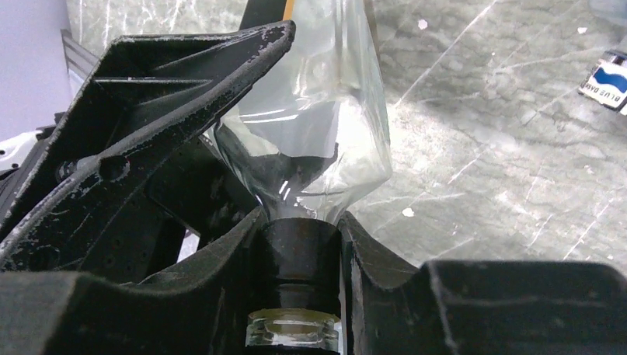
Could you tell me how far apart the point at (60, 198) and the point at (15, 95) really are? Answer: roughly 715mm
How much more distant from the viewpoint is the point at (56, 6) than the point at (60, 198)? Answer: roughly 487mm
How far is the point at (1, 264) from me, looking through this camera? Answer: roughly 93mm
